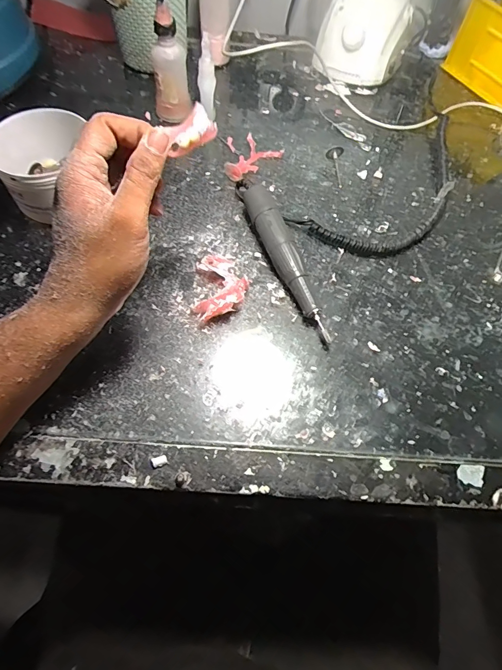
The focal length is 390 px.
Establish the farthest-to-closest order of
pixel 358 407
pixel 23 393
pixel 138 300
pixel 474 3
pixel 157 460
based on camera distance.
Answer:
pixel 474 3, pixel 138 300, pixel 358 407, pixel 157 460, pixel 23 393

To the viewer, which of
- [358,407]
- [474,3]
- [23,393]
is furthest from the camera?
[474,3]

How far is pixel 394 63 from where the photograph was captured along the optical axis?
50.8 cm

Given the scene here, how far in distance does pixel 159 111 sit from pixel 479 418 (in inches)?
18.17

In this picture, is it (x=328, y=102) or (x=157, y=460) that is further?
(x=328, y=102)

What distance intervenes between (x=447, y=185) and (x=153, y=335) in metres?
0.354

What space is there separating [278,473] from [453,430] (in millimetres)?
147

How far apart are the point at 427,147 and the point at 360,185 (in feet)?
0.390

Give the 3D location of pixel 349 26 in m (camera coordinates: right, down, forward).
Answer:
(0.121, -0.379, 0.481)

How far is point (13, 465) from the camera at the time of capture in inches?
11.22

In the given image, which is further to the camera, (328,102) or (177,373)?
(328,102)

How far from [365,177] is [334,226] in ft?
0.292

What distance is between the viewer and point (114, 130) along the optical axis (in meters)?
0.254

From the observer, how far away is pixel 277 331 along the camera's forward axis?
34.7 centimetres

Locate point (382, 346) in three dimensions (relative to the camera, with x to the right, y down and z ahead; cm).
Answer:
(11.7, 1.0, 34.6)

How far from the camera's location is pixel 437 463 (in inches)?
11.96

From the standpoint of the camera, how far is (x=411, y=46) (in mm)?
583

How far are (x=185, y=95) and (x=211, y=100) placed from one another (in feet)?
0.105

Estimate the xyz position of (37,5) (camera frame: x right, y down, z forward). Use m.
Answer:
(-0.275, -0.423, 0.503)

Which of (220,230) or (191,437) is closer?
(191,437)

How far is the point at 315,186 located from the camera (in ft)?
1.422

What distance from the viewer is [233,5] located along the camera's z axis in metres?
0.475

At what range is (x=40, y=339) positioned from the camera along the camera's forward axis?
0.816ft
